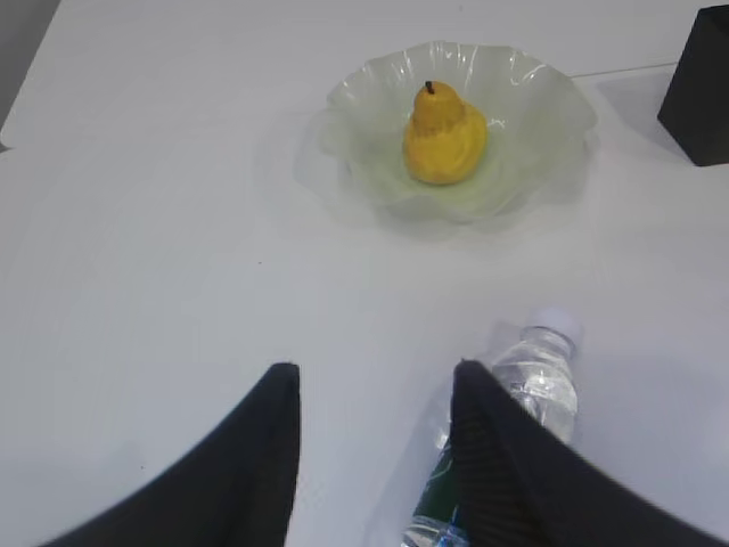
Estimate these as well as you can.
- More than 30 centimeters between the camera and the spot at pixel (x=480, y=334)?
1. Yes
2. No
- 1. Yes
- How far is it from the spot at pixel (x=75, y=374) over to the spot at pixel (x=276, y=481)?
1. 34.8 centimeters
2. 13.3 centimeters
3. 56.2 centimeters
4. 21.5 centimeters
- 1. 34.8 centimeters
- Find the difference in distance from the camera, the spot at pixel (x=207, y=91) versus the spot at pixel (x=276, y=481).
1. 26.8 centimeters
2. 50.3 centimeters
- 2. 50.3 centimeters
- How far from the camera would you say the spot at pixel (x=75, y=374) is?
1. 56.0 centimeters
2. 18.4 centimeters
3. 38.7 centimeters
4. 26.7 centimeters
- 3. 38.7 centimeters
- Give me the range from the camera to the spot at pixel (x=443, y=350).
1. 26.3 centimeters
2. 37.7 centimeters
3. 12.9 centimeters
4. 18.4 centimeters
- 2. 37.7 centimeters
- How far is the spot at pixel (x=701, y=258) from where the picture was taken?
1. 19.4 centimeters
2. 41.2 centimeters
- 2. 41.2 centimeters
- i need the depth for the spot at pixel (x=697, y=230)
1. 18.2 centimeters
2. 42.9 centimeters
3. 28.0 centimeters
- 2. 42.9 centimeters
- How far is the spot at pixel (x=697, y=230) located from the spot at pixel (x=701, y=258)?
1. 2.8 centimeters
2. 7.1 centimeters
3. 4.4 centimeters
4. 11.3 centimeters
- 1. 2.8 centimeters
